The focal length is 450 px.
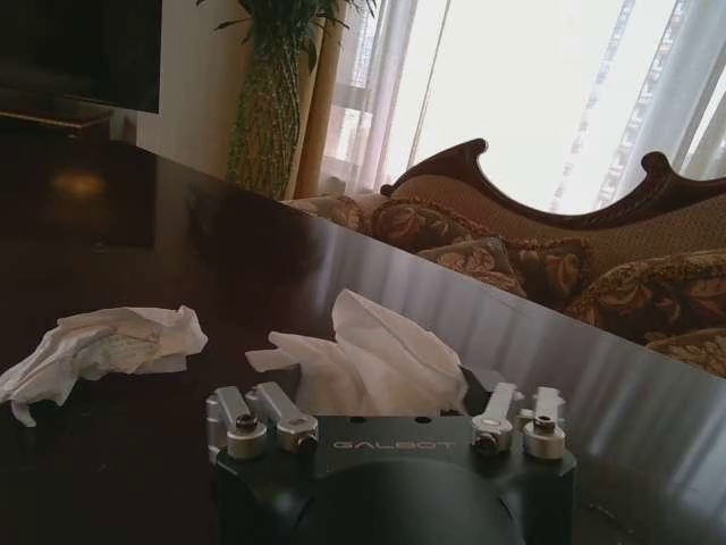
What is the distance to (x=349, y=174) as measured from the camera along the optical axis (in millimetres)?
2700

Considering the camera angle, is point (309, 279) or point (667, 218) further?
point (667, 218)

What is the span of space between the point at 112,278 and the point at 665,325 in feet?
4.071

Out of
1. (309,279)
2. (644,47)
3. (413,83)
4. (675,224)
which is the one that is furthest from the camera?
(413,83)

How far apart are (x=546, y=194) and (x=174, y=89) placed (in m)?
2.023

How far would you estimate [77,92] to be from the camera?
198.1cm

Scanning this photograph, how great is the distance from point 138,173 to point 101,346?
41.6 cm

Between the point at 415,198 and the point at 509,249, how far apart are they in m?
0.464

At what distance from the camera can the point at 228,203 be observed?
0.495 m

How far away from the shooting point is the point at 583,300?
1243mm

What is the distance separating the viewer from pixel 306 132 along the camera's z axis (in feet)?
8.629

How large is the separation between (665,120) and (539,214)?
789mm

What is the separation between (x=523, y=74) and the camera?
6.606ft

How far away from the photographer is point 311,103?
8.424ft

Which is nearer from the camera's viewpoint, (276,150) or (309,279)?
(309,279)

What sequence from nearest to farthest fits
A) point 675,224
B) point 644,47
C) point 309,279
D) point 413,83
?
1. point 309,279
2. point 675,224
3. point 644,47
4. point 413,83

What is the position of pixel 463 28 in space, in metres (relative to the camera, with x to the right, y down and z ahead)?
(0.505, -1.188, 2.119)

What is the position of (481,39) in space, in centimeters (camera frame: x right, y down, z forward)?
(58.2, -111.9, 208.2)

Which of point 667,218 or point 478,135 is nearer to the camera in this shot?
point 667,218

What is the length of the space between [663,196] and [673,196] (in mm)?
26

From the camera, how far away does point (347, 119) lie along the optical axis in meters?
2.658

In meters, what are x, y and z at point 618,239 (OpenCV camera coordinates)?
(0.818, -0.116, 1.385)

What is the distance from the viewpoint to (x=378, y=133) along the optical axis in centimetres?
248.6
